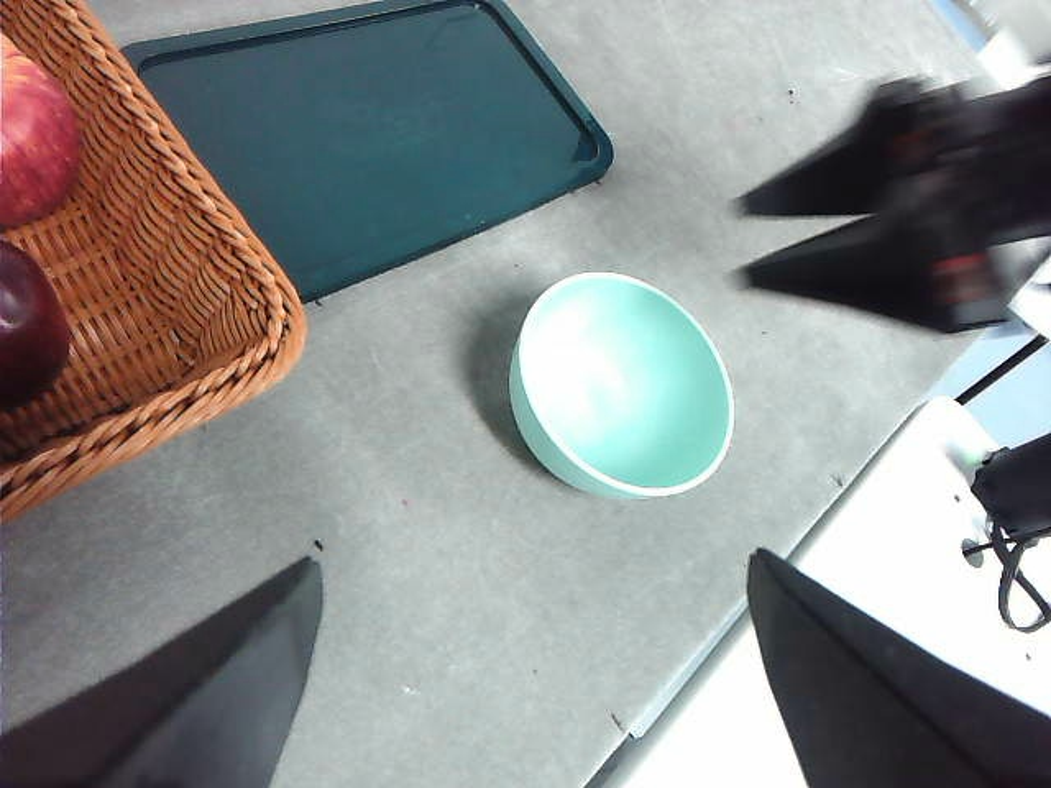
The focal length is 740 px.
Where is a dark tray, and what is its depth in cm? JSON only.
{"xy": [363, 138], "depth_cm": 42.4}
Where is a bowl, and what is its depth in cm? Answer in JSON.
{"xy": [624, 386], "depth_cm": 43.3}
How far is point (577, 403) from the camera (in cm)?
41.6
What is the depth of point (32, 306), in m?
0.254
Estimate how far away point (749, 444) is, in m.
0.456
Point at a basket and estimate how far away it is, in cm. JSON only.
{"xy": [166, 329], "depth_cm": 32.6}
